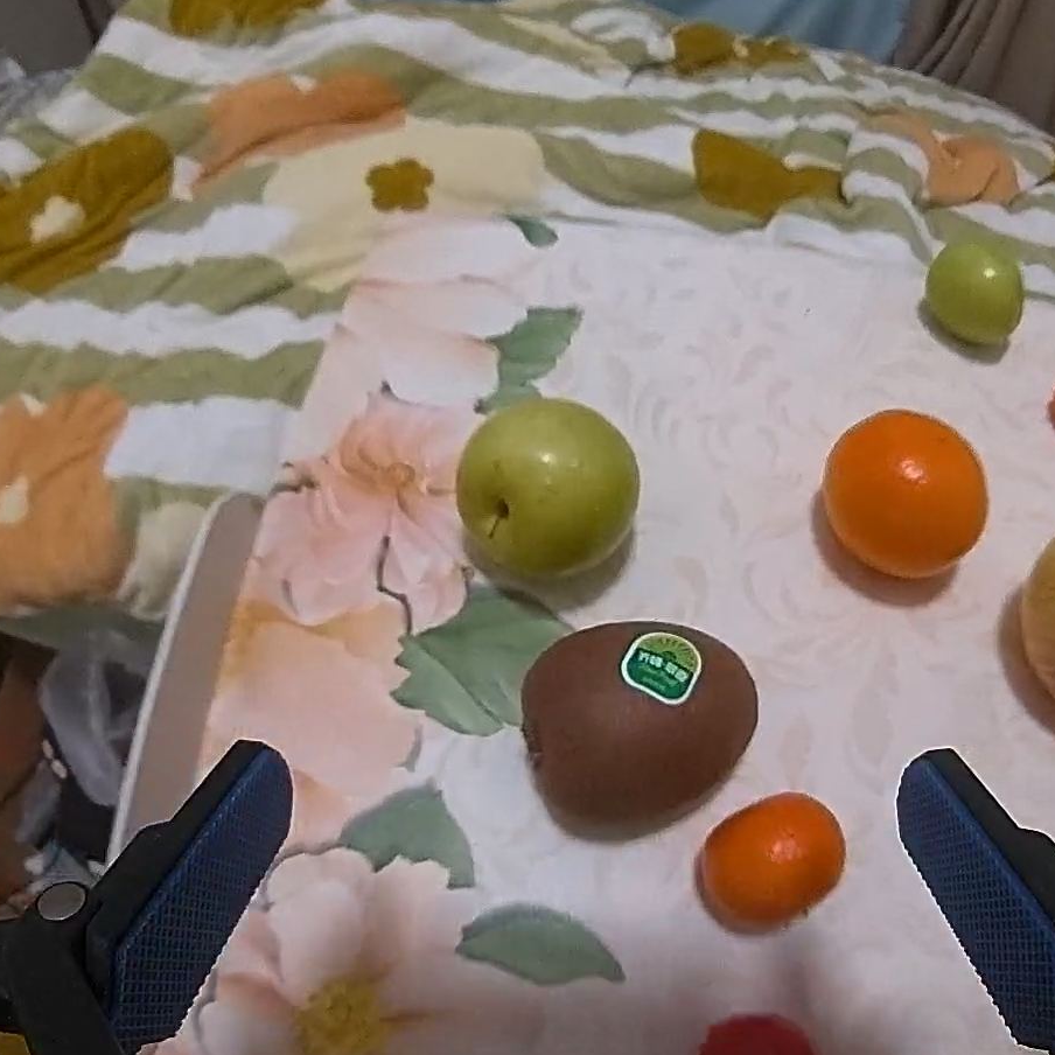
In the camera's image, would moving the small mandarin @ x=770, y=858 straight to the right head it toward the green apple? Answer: No
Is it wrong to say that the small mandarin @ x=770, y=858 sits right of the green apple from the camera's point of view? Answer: No
